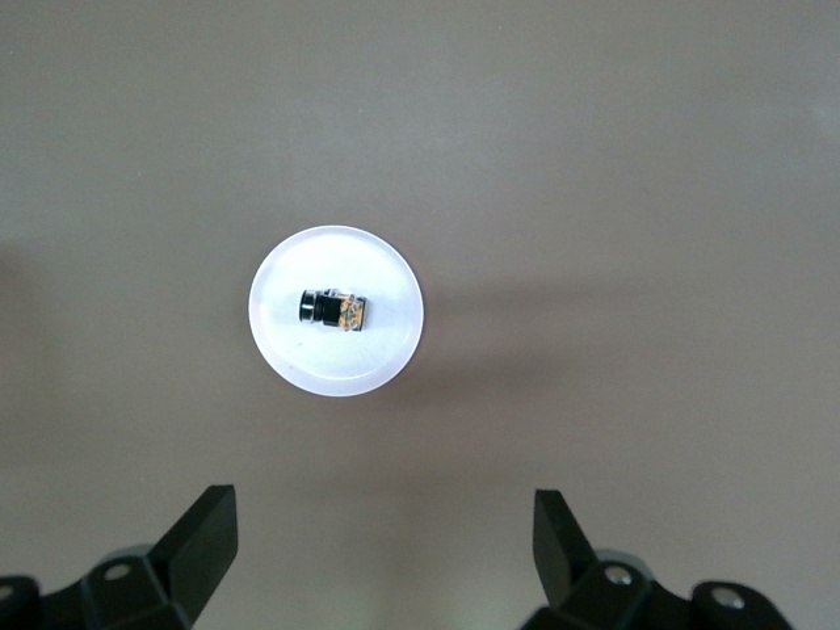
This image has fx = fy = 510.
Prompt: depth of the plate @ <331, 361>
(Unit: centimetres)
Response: ~56.2cm

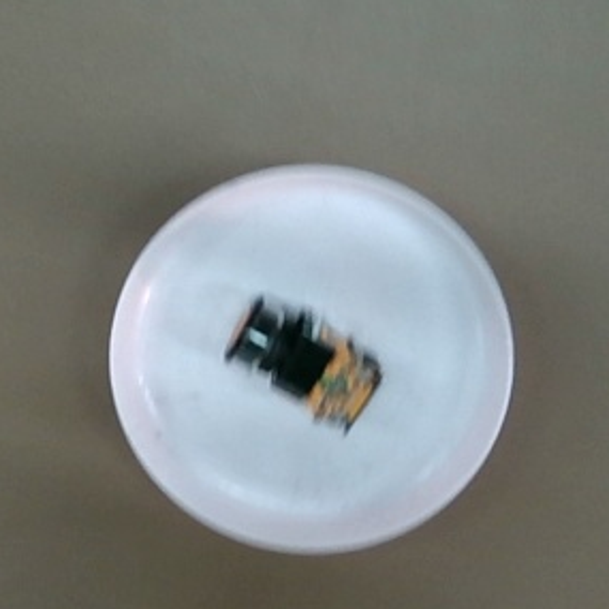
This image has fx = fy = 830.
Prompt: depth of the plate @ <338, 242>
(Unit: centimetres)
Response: ~37.1cm

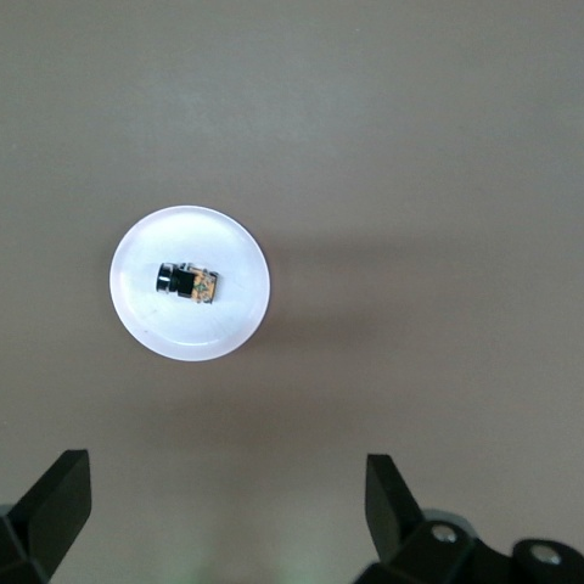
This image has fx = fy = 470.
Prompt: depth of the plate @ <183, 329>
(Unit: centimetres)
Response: ~57.1cm

